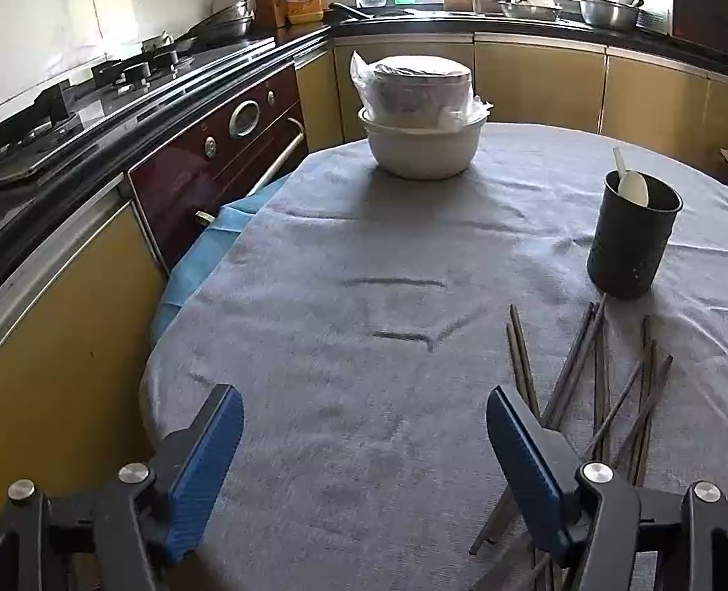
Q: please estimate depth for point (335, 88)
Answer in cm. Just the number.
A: 114.2
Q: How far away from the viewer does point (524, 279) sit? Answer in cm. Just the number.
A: 37.8
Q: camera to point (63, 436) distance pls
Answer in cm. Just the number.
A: 29.1
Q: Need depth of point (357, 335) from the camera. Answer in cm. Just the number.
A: 34.6
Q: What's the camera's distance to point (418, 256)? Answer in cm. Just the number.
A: 42.0
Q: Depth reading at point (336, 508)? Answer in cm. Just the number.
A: 23.6
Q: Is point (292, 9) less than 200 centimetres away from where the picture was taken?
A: Yes.
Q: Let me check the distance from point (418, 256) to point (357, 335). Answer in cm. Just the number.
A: 12.1
